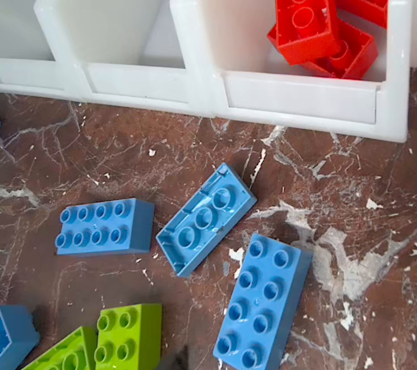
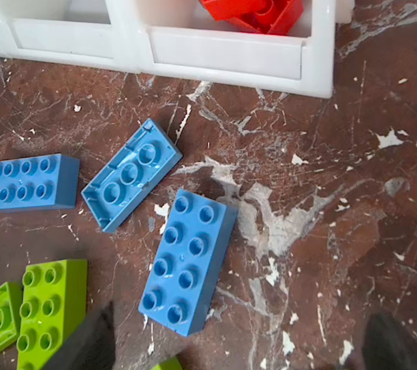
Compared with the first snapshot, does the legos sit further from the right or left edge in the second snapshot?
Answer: right
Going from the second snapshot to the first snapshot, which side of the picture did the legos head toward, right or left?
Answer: right
